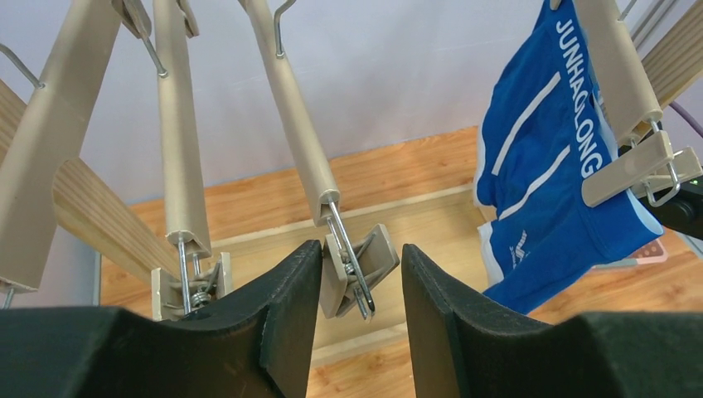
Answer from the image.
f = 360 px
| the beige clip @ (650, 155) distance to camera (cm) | 22.5 |
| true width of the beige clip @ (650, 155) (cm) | 2.1 |
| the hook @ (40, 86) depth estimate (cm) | 16.4 |
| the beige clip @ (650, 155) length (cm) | 6.7 |
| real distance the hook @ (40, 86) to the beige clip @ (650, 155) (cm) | 34.0 |
